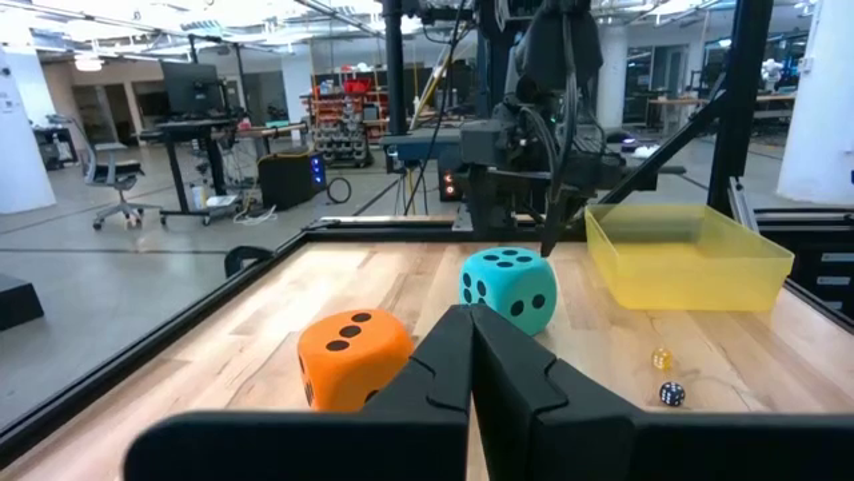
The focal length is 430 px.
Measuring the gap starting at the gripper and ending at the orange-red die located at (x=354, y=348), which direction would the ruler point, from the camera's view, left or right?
left
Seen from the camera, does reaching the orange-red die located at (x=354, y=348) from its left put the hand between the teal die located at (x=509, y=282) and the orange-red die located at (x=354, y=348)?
no
